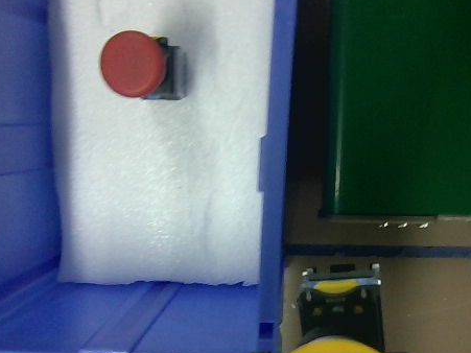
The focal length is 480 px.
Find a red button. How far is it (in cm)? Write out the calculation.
Pixel: (133, 56)
Edges: (132, 30), (132, 96)
Apparent span = 96 - 30 = 66 px
Physical span: about 3.8 cm
Depth = focal length * physical span / apparent span = 480 * 3.8 / 66 = 27.6 cm
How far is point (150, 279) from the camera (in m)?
0.39
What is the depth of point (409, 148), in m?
0.33
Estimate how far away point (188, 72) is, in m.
0.36
